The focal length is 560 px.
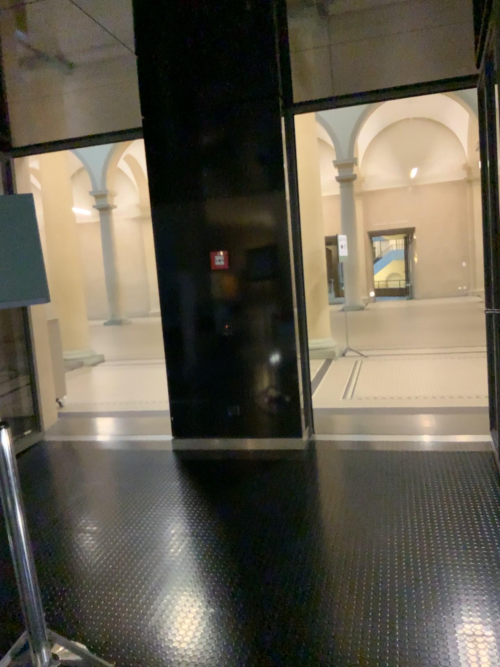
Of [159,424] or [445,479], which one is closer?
[445,479]

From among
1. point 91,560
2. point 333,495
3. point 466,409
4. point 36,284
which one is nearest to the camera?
point 36,284

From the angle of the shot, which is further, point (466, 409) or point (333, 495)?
point (466, 409)

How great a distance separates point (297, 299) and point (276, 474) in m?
1.26

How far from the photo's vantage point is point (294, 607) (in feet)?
7.79

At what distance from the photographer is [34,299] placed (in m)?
2.13

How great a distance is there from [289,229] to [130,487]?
218cm

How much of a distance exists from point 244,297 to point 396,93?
1.87m

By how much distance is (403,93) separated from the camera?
161 inches

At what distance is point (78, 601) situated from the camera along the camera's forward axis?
8.28 ft

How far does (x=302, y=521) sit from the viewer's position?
10.1ft

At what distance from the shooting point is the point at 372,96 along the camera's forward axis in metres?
4.20

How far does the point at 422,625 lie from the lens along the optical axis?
7.25ft

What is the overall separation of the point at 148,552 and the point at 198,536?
28cm

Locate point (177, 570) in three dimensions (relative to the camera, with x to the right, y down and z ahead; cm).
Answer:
(-35, 119, 273)

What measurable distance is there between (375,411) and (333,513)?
1.91 meters

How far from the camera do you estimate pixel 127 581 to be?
266 centimetres

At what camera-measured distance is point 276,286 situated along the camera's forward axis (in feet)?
13.6

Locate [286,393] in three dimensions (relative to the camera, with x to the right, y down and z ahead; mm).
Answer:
(285, 509, 4230)

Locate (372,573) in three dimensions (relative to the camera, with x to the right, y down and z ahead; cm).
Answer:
(57, 114, 257)

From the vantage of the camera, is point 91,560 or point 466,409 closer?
point 91,560

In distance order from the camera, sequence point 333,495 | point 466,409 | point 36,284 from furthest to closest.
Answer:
1. point 466,409
2. point 333,495
3. point 36,284

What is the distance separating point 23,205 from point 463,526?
2638mm
